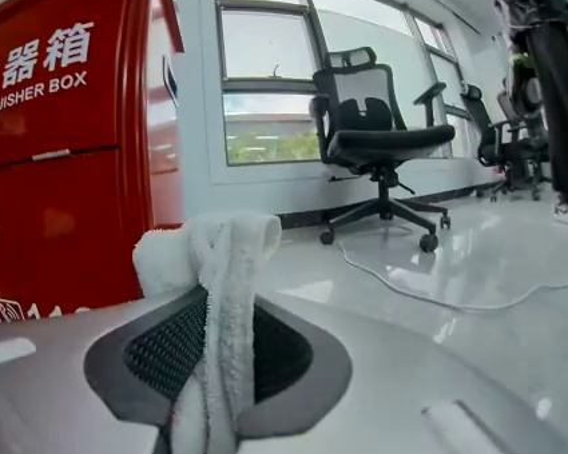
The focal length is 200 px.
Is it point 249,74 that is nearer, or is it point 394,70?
point 249,74

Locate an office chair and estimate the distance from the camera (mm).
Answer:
(382, 150), 718 mm

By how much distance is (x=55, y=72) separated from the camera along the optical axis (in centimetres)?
6.1

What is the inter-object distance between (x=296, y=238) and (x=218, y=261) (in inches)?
37.12

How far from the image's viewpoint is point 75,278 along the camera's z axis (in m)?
0.112

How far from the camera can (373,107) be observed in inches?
42.56

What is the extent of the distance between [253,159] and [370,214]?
0.885 meters

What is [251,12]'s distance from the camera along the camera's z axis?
1.149m

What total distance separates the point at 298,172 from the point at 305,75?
3.130 feet

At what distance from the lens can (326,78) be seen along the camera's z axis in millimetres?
1148

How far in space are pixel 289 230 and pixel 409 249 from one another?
0.626m

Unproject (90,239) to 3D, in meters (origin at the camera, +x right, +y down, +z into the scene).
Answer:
(-0.144, 0.017, 0.110)

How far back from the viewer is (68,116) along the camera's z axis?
0.079 m

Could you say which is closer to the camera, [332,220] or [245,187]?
[332,220]

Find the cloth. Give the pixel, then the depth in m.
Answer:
(209, 257), 0.097 m

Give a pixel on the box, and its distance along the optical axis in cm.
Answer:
[56, 150], 8.2 cm

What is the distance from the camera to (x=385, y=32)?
168.5 centimetres

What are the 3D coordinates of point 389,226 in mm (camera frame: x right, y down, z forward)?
(574, 9, 1109)

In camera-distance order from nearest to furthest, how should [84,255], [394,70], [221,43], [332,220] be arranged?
[84,255] < [332,220] < [221,43] < [394,70]

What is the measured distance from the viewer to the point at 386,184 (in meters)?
0.892
